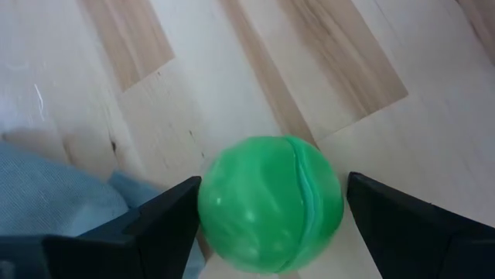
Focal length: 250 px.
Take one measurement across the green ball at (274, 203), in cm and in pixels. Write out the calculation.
Actual span ~ 5.2 cm
Edge pixels: (198, 208), (342, 200)
Span in the image = sqrt((342 - 198)**2 + (208 - 200)**2) = 144 px
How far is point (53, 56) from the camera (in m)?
0.16
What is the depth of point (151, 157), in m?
0.14
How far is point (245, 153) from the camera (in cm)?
8.6
